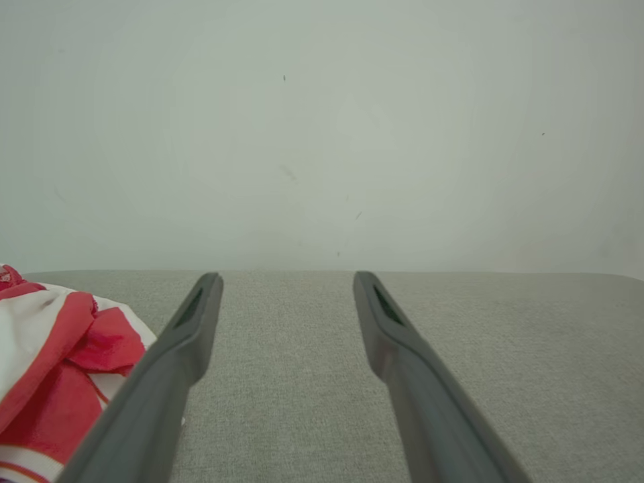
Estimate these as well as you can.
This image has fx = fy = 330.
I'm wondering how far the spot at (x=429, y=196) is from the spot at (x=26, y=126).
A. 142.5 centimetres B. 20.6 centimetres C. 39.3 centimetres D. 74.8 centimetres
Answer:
D
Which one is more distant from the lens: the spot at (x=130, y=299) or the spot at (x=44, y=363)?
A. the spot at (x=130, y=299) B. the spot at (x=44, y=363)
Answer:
A
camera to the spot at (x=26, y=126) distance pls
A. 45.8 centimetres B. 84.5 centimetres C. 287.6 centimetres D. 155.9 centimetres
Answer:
A
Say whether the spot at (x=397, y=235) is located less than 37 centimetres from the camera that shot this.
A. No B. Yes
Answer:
A
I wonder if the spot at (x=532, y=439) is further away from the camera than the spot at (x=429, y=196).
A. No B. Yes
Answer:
A
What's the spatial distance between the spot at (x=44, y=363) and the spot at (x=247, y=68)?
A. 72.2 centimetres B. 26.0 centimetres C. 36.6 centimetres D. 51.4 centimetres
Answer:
D
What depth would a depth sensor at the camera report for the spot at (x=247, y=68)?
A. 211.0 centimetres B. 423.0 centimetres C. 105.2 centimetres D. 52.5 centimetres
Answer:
D
